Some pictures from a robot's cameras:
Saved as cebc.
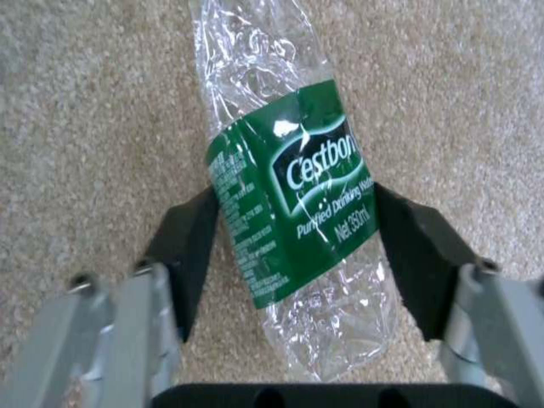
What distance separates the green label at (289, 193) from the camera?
0.107 m

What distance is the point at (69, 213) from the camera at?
0.127 m

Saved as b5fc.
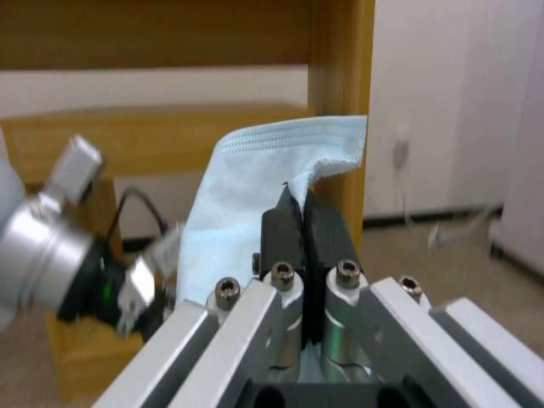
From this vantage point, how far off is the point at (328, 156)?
0.136 m

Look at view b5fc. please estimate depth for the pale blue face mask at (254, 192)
0.137 m

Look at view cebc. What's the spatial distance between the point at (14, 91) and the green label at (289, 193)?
0.127 m

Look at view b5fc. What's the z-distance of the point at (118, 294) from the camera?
0.248 m

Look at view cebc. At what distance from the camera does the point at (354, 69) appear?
0.169 m

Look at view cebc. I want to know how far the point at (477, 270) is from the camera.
0.079 m

